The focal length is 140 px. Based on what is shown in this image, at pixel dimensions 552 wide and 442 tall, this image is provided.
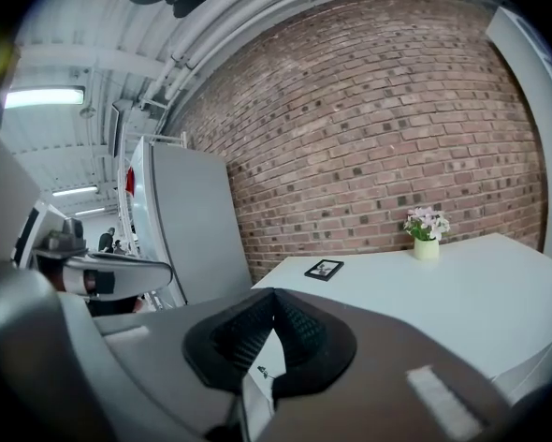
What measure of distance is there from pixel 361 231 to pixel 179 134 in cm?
204.4

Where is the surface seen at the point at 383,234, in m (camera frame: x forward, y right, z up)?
(0.577, 0.507, -0.066)

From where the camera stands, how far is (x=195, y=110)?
111.6 centimetres

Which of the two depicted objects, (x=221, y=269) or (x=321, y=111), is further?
(x=221, y=269)

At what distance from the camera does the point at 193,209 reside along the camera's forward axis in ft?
2.225

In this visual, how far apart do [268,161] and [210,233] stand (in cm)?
54.5

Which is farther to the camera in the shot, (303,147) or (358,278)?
(303,147)

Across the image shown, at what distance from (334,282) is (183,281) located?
2.180ft

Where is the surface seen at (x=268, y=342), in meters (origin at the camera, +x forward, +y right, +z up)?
(0.292, -0.017, -0.305)

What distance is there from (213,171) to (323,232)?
749mm

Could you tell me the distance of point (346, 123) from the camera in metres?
0.558

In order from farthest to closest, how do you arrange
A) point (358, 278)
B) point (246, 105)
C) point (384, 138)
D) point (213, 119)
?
point (213, 119)
point (246, 105)
point (384, 138)
point (358, 278)

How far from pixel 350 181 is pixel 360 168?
0.078m

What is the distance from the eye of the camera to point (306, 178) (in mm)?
722

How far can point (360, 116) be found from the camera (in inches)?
20.38

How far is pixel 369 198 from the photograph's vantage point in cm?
58.5

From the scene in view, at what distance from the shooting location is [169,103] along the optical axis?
107.9 centimetres

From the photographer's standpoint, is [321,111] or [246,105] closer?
[321,111]

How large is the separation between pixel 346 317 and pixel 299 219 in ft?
2.432

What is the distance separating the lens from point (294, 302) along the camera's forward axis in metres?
0.078

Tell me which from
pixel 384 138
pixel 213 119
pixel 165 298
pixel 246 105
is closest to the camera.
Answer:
pixel 384 138

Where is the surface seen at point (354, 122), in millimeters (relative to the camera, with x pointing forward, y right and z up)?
(540, 373, 468)

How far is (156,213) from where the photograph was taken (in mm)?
510
